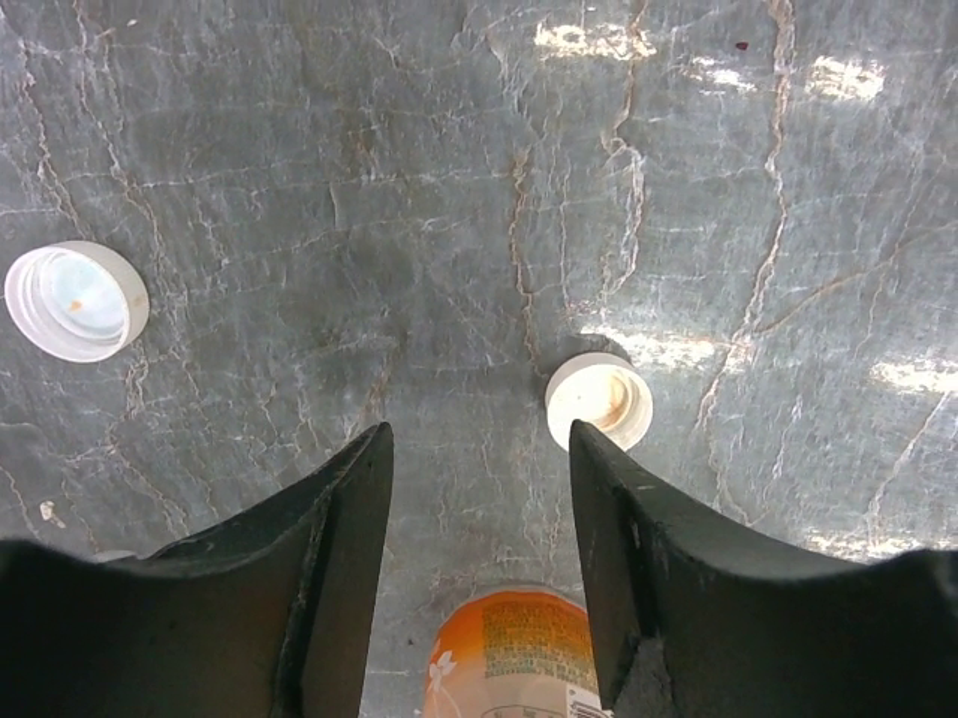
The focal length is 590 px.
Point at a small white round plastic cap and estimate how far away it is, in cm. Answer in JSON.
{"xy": [78, 299], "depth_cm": 16.0}
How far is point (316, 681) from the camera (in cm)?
9.0
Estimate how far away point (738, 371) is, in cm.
17.8
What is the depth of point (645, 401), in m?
0.17
